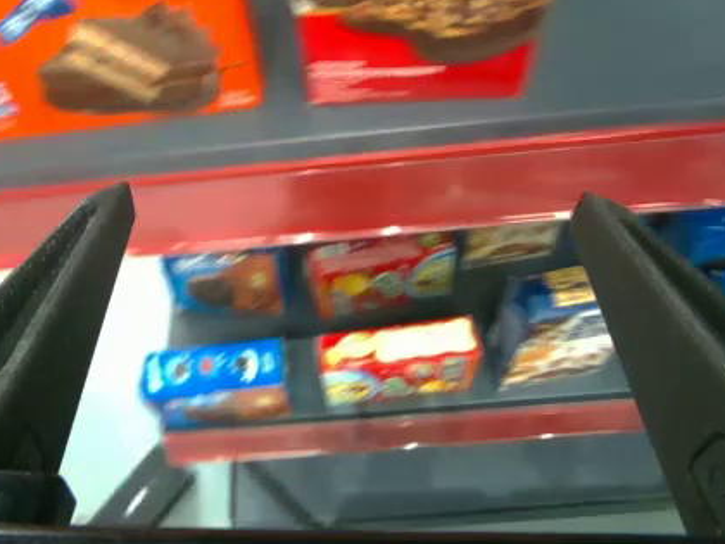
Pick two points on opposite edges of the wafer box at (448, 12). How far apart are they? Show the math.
Real size ~ 9.4 cm
Endpoints: (296, 12), (546, 12)
Size in pixels = 546 - 296 = 250 px
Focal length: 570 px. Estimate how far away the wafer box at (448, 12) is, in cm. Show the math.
Distance = focal length * real size / size in pixels = 570 * 9.4 / 250 = 21.4 cm
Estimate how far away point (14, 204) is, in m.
0.254
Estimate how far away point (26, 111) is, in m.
0.250
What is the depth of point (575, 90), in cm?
24.9
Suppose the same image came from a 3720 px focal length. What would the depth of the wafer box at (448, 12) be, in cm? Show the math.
Distance = focal length * real size / size in pixels = 3720 * 9.4 / 250 = 139.9 cm
